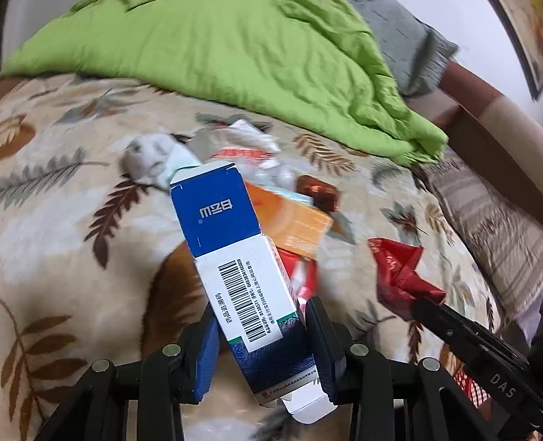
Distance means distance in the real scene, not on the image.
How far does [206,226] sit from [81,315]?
0.128m

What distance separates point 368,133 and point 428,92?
0.554 m

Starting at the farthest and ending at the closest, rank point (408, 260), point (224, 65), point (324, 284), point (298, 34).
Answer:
point (298, 34), point (224, 65), point (324, 284), point (408, 260)

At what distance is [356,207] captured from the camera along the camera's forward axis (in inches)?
14.60

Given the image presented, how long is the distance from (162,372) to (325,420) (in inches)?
6.78

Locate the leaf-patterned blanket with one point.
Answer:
(48, 221)

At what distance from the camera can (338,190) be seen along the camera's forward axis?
1.298 feet

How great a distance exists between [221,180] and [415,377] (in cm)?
11.4

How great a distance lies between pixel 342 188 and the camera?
1.305ft

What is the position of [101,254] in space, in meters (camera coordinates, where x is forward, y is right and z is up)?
(0.168, -0.142, -0.025)

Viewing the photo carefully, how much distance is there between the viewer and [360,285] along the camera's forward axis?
269 mm

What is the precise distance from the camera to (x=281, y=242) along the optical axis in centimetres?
22.7

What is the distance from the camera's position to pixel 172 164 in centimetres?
24.9

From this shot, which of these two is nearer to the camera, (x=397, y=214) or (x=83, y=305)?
(x=83, y=305)

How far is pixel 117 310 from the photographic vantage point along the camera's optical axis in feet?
0.477

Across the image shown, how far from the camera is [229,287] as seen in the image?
10.2 cm

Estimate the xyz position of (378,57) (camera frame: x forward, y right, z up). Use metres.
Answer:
(0.597, 0.335, 0.522)

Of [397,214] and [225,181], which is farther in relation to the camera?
[397,214]
